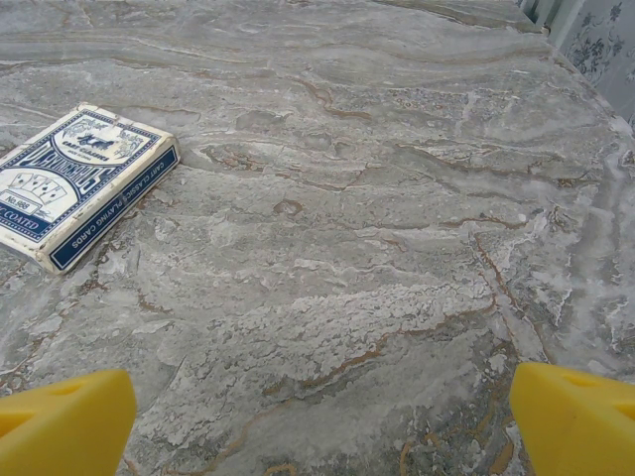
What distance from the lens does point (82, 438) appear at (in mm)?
75

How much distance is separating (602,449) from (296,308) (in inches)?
4.65

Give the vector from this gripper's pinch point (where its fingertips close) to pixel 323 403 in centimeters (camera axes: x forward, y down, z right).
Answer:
(5.2, 2.6, 0.1)

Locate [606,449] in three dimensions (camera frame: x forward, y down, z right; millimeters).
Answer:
(65, 36, 49)

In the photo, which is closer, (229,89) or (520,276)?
(520,276)

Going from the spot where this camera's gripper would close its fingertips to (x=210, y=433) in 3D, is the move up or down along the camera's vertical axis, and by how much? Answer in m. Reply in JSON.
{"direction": "down", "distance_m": 0.034}

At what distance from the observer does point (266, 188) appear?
21.2 cm

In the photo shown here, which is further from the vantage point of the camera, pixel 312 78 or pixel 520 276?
pixel 312 78

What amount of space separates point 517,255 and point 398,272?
62mm

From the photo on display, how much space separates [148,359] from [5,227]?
8.7 cm

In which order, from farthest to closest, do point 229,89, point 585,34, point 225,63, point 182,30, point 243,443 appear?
point 585,34
point 182,30
point 225,63
point 229,89
point 243,443

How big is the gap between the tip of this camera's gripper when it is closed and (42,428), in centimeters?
5.6

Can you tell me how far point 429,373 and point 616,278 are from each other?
0.109m

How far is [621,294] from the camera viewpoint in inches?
7.00

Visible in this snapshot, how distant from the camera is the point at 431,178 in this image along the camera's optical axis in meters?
0.221

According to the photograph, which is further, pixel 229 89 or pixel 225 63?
pixel 225 63

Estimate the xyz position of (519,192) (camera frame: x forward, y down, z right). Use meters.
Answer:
(0.216, -0.026, 0.112)

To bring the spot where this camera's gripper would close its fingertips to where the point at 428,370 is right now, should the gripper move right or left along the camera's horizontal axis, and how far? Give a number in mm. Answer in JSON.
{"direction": "right", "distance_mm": 42}

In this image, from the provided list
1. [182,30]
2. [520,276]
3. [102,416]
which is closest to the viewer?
[102,416]

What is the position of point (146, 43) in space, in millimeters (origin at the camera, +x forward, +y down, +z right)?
(306, -156, -138)

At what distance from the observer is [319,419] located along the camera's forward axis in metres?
0.141

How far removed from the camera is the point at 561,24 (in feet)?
1.300

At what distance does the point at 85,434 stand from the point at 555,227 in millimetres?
216

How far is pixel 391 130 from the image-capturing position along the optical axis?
0.811 ft

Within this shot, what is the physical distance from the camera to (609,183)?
0.223 m

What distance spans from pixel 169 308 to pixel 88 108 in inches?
5.34

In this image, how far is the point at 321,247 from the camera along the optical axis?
18.9cm
